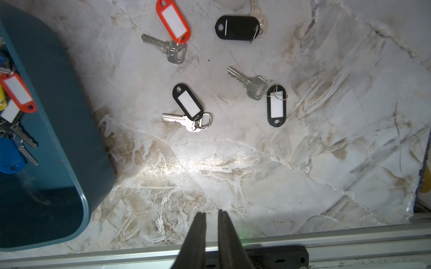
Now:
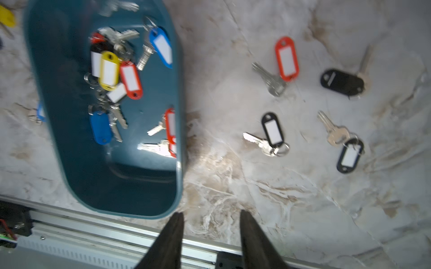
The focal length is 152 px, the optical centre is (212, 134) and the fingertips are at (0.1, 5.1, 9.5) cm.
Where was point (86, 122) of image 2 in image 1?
out of view
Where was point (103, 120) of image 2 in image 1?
[6, 145]
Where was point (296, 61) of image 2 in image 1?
[183, 19]
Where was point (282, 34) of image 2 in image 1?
out of view
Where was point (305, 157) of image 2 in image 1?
[233, 121]
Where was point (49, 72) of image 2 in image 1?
out of view
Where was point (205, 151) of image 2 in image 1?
[130, 147]
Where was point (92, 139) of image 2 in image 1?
out of view
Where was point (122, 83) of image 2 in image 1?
[11, 98]
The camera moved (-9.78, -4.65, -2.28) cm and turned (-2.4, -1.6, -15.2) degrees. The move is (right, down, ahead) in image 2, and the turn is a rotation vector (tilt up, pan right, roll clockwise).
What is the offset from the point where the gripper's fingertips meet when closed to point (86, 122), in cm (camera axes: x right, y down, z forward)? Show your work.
Match in image 1: out of view, so can't triangulate
Depth ≈ 21.7 cm
Right of the camera ≈ -18.1 cm
Down from the camera ≈ -1.5 cm
Offset = (right, down, depth) − fingertips = (-18.1, -1.5, 21.7) − (0.1, 5.1, 9.5) = (-18.2, -6.6, 12.2) cm
Would closing now pinch that exact spot? no
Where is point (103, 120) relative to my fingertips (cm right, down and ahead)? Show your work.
Match in image 1: (6, 145)
Lens distortion: small
Corrected for the turn = (6, 145) rotated by (2.4, 1.6, 15.2) degrees = (22, 86)
Disparity in x = 22 − 103 = -81 px
Pixels from centre = 22 − 212 = -190 px
Depth = (focal length × move right − pixels from centre × move ahead) / disparity = (152 × (-9.78) − (-190) × (-2.28)) / (-81) = (-1486.56 − 433.2) / (-81) = -1919.76 / (-81) = 23.7 cm
Right of the camera ≈ -17.0 cm
Down from the camera ≈ -2.0 cm
Offset = (right, down, depth) − fingertips = (-17.0, -2.0, 23.7) − (0.1, 5.1, 9.5) = (-17.1, -7.1, 14.2) cm
Would closing now pinch that exact spot? no
